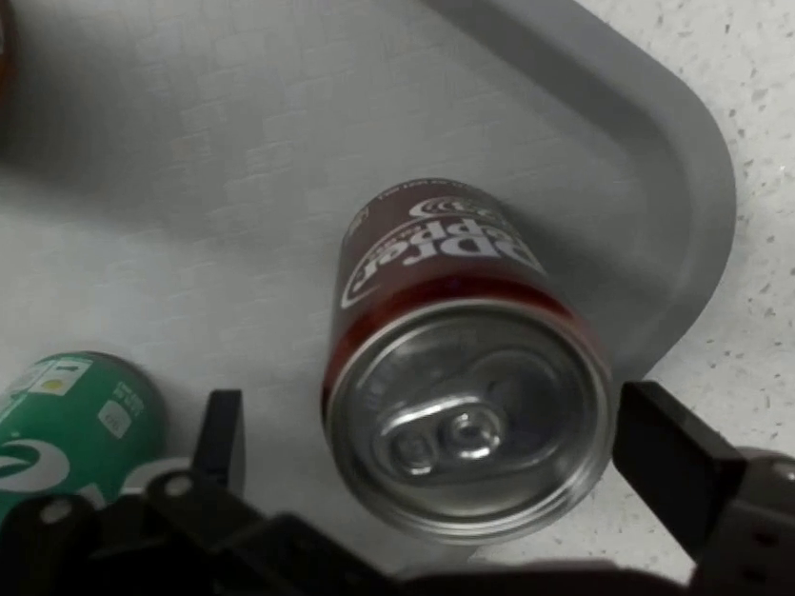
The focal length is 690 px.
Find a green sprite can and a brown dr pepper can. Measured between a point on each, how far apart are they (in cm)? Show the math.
Green sprite can: pixel (67, 436), depth ≈ 20.1 cm
Brown dr pepper can: pixel (468, 393), depth ≈ 12.8 cm
Gap in the image plane ≈ 10.0 cm
Depth gap = 20.1 - 12.8 = 7.3 cm
Total distance = sqrt(gap in the image plane^2 + depth gap^2) = sqrt(10.0^2 + 7.3^2) = 12.4 cm
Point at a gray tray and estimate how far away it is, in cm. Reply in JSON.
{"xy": [117, 225], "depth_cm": 23.2}
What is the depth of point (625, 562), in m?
0.272
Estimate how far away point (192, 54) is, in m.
0.209
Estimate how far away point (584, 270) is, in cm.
22.5
